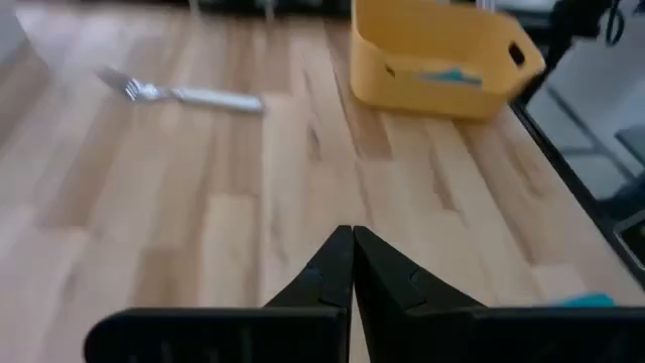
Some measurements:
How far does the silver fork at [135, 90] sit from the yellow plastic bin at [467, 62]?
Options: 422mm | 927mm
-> 422mm
